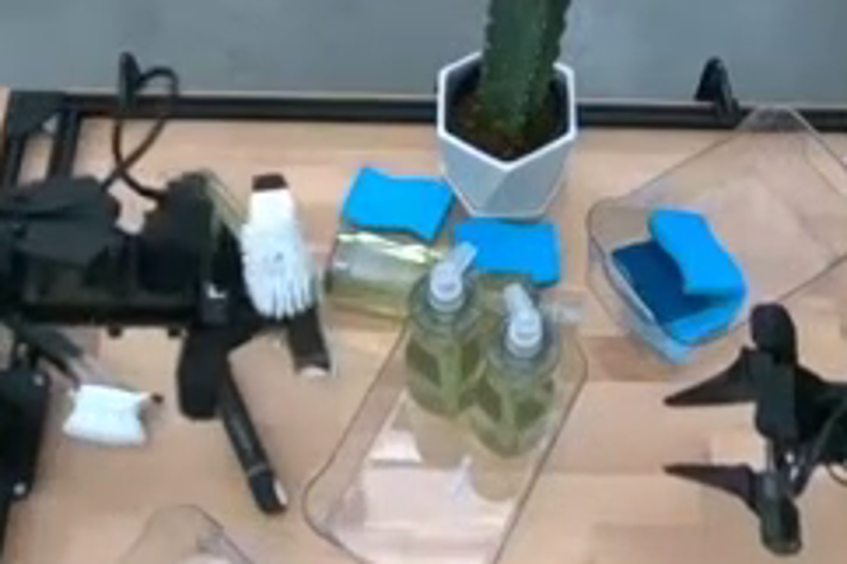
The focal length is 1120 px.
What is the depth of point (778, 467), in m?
0.827
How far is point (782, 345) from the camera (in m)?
0.843
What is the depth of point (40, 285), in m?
0.706
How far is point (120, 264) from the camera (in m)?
0.757
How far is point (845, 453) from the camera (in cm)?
80.2
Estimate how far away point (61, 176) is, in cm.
68.9
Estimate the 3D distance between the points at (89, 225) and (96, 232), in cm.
0.6
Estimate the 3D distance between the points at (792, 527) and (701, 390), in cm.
13.0
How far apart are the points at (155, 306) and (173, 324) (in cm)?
2.2
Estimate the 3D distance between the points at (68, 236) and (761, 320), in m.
0.505
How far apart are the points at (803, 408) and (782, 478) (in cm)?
7.6
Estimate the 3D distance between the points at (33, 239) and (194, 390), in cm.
14.2
